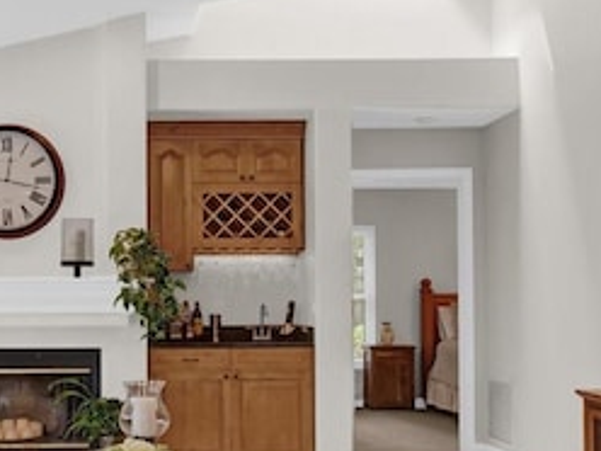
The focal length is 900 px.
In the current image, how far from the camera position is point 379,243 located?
9884mm

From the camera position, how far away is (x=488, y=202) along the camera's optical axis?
660 cm

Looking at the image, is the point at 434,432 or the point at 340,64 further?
the point at 434,432

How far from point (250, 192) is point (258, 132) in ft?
1.34

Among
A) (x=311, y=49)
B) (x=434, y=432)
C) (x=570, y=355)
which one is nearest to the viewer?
(x=570, y=355)

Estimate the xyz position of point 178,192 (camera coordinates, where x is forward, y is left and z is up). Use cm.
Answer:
(601, 83, 22)

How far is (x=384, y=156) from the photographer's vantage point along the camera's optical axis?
6.73 metres

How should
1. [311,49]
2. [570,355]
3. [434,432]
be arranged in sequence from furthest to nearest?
1. [434,432]
2. [311,49]
3. [570,355]

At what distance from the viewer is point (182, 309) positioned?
626cm

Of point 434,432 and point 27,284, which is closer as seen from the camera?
point 27,284

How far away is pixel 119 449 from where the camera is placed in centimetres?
281

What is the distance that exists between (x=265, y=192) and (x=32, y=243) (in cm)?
160

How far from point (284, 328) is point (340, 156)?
120 centimetres

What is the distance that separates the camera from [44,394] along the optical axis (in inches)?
234

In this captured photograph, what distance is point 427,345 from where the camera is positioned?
32.0 ft

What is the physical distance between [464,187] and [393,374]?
324 cm

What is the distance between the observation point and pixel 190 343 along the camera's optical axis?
5.79 meters

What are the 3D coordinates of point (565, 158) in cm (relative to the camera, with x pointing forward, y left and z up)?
(540, -144, 36)

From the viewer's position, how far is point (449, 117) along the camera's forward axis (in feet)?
20.9

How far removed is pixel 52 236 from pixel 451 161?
9.49ft

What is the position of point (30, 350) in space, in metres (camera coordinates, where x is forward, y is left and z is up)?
(5.70, 1.78, -0.82)

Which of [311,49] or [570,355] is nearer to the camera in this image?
[570,355]

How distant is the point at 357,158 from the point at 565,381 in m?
2.22
